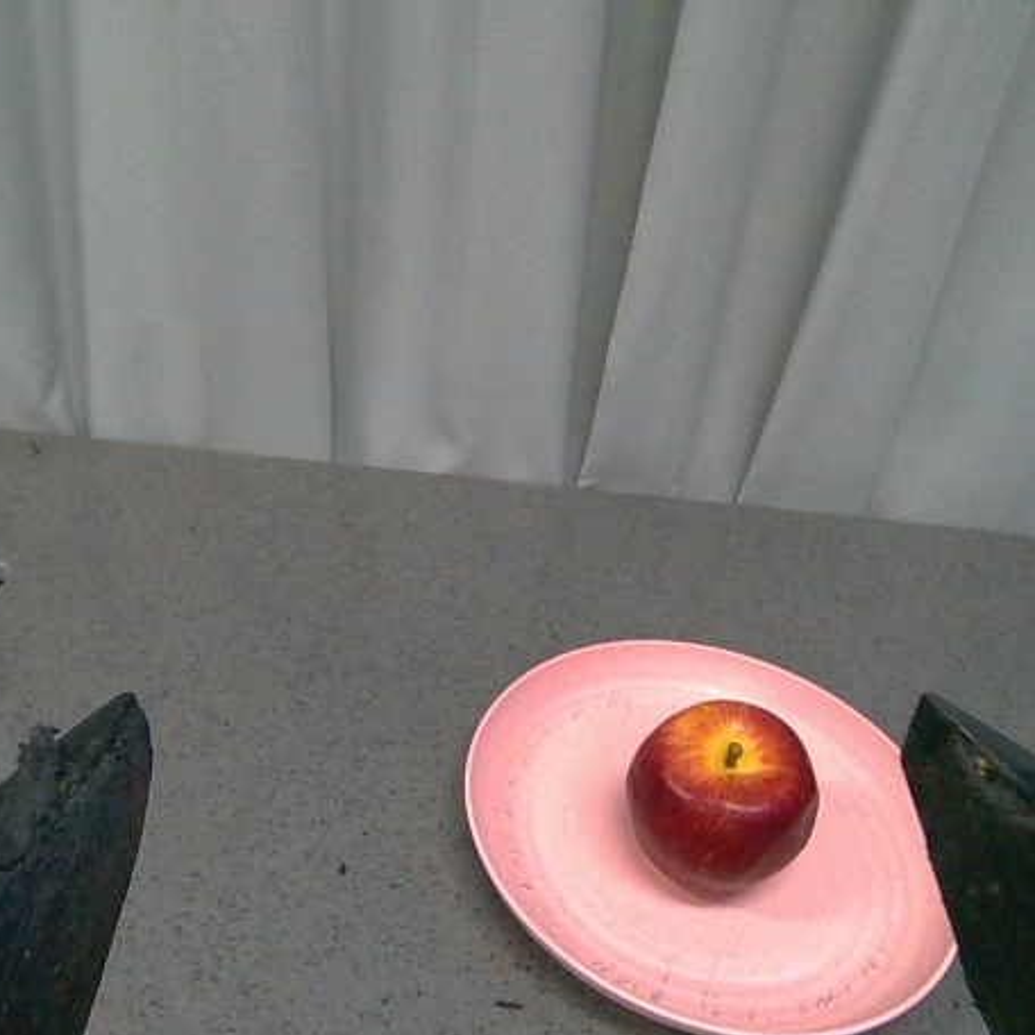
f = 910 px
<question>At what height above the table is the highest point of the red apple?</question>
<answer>3.1 inches</answer>
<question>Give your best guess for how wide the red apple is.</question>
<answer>3.2 inches</answer>
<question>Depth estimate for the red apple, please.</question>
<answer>14.7 inches</answer>
